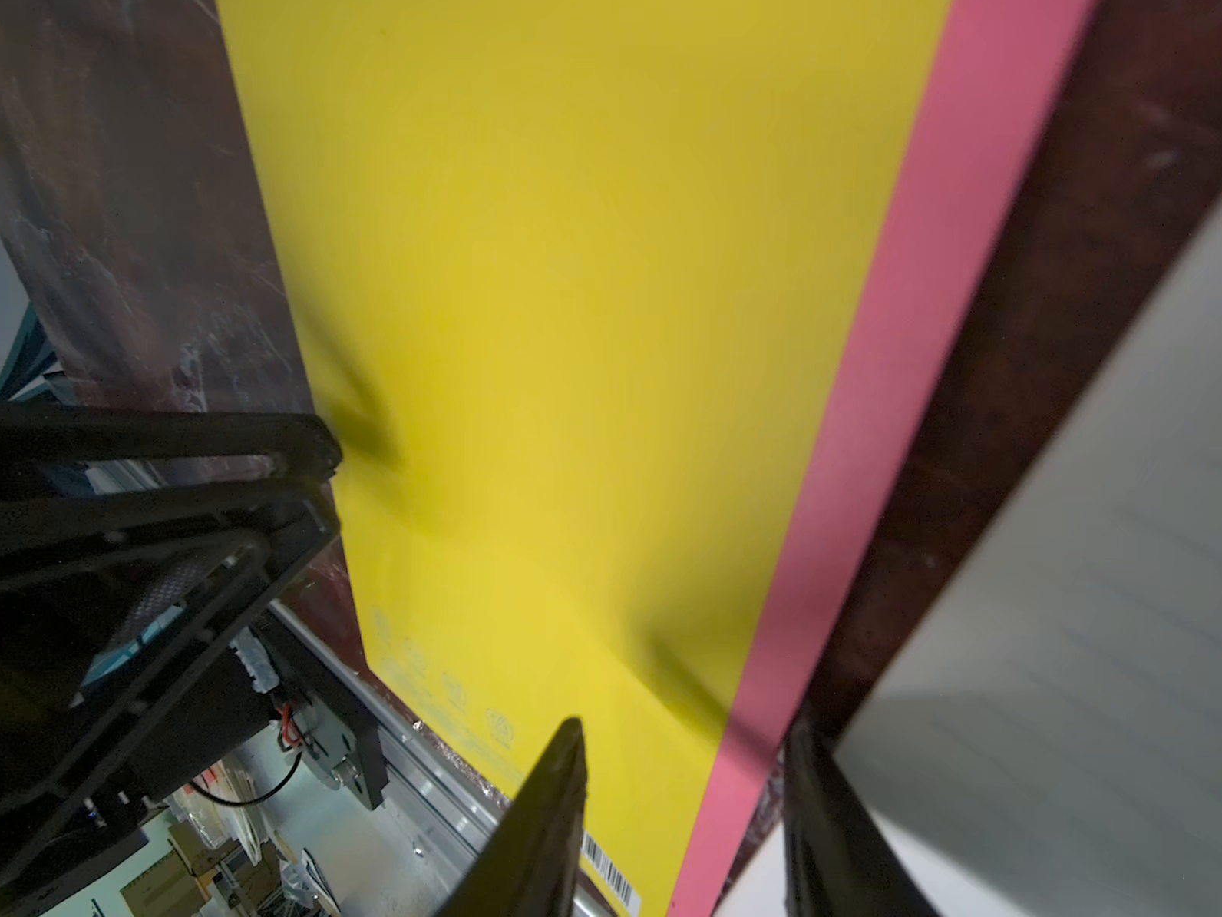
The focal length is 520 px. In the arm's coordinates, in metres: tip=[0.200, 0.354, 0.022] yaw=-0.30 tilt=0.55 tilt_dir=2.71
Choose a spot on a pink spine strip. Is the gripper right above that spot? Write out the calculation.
Pink spine strip: pixel (914, 379)
Going straight down, the gripper lands at: (706, 709)
Offset right in the picture ≈ 0.027 m
Offset up in the picture ≈ 0.067 m
Picture right, in the arm's axes = (cos(yaw), sin(yaw)) = (cos(-0.30), sin(-0.30)) = (0.955, -0.296)
Picture up, in the arm's axes = (-sin(yaw), cos(yaw)) = (0.296, 0.955)
Move = offset right × picture right + offset up × picture up = 0.027 × (0.955, -0.296) + 0.067 × (0.296, 0.955) = (0.046, 0.056) m
Goal = tip + move = (0.200, 0.354) + (0.046, 0.056) = (0.246, 0.410) m
Distance to move = √(0.046² + 0.056²) = 0.072 m
Lined up (within 0.02 m)? 0.072 ≥ 0.02, so no
